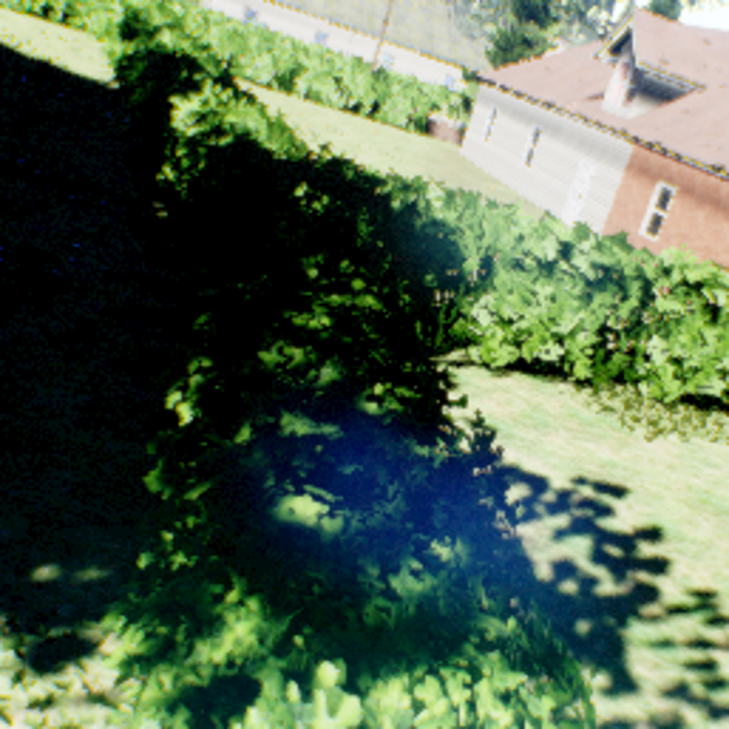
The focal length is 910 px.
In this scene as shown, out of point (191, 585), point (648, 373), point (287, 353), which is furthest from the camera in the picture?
point (648, 373)

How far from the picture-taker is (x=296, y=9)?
2537 inches

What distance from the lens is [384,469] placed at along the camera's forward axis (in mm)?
4145

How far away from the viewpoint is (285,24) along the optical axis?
6488 centimetres

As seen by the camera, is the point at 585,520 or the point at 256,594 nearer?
the point at 256,594

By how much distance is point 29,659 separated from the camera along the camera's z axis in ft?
18.3

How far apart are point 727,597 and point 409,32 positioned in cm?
6491

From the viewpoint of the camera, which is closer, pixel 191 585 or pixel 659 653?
pixel 191 585

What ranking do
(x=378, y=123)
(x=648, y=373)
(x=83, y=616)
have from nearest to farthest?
(x=83, y=616) < (x=648, y=373) < (x=378, y=123)

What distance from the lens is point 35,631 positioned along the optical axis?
578cm

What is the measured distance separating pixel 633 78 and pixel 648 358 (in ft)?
58.7

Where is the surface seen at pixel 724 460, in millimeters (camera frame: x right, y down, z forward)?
(5064, 1344, 12122)

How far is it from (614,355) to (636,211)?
1399cm

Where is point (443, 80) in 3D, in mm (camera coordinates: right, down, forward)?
(6300, -21470, 68317)

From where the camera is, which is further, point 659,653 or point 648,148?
point 648,148

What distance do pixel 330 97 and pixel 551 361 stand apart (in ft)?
102

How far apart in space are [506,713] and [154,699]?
1.00 m

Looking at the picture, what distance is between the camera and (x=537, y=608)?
10.6ft

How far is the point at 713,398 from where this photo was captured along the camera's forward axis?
1410 cm

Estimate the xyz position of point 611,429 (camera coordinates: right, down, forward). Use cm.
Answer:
(340, 88, 1202)

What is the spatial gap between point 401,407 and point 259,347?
93 cm

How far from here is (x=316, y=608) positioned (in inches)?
121

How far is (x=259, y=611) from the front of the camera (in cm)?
301
